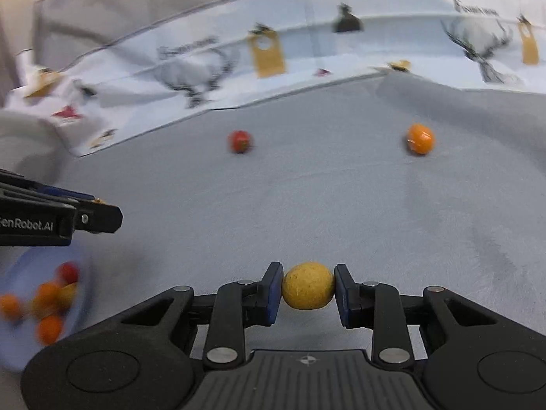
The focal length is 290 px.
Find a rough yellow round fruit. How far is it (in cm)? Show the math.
Location: (308, 284)
Edges: (308, 262), (308, 309)
Span in pixels = 309 − 262 = 47 px
True span ≈ 2.2 cm
Distance from the camera = focal length × true span ÷ span in pixels = 290 × 2.2 ÷ 47 = 13.6 cm
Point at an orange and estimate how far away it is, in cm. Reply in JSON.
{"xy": [421, 139], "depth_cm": 33.7}
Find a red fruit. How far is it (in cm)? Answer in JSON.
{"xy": [241, 141], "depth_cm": 37.7}
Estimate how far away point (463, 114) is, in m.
0.37
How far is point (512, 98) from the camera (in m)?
0.43
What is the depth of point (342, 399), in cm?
4.5
